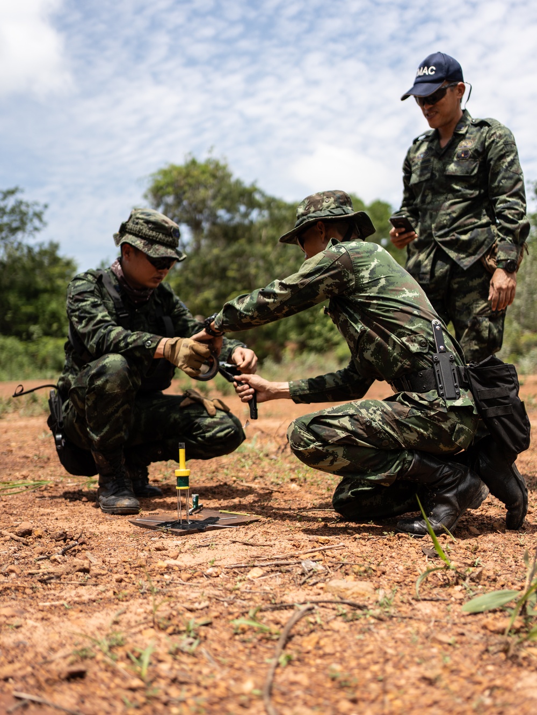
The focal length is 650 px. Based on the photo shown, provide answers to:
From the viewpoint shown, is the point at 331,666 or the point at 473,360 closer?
the point at 331,666

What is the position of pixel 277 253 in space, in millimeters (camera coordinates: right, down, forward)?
(282, -3330, 20844)

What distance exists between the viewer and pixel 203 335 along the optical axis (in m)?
3.72

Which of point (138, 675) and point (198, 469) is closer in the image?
point (138, 675)

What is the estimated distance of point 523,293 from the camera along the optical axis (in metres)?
15.7

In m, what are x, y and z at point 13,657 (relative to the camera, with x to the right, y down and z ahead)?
(-0.72, 0.85, 1.85)

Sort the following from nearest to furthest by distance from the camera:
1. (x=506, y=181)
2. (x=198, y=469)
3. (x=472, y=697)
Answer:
(x=472, y=697)
(x=506, y=181)
(x=198, y=469)

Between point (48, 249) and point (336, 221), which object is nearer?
point (336, 221)

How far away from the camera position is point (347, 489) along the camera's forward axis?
332 centimetres

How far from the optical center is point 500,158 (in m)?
3.95

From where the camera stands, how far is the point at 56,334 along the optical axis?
2039 centimetres

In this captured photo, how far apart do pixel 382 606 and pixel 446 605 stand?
0.21m

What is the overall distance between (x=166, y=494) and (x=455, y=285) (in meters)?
2.29

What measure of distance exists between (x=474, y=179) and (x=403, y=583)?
2720mm

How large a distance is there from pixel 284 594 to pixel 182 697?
2.27ft

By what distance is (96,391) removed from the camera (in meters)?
3.74

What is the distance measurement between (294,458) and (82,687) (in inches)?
142

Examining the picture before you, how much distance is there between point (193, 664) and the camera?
177 centimetres

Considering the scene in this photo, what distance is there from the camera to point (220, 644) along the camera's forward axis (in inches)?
74.5

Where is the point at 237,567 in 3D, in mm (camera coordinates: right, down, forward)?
(-121, 810, 2525)

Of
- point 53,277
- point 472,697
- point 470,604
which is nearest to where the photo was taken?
point 472,697

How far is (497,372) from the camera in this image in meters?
2.92

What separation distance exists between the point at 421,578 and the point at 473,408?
95 cm
